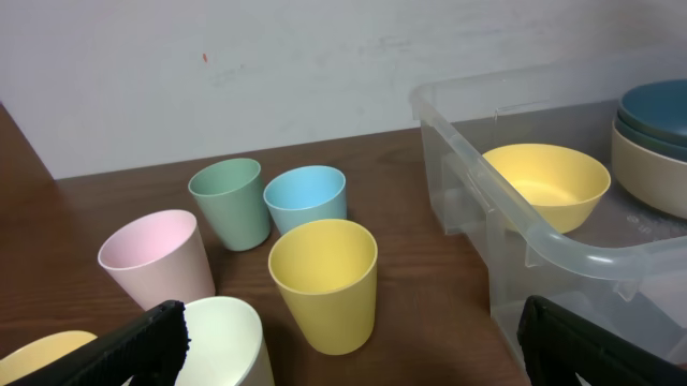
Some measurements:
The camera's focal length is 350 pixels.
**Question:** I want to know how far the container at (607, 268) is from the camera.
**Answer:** about 14.1 centimeters

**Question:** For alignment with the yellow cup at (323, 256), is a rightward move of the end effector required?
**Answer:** no

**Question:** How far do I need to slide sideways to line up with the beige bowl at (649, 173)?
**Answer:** 27.0 centimeters right

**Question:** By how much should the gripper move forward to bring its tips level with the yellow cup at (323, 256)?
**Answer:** about 16.2 centimeters

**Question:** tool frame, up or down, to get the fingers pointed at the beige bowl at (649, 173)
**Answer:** down

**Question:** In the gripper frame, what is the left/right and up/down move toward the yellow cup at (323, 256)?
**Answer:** 1.8 centimeters left, then 9.9 centimeters down

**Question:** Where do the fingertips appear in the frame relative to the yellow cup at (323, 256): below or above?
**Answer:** below

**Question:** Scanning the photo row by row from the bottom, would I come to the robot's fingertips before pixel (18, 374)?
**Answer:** no

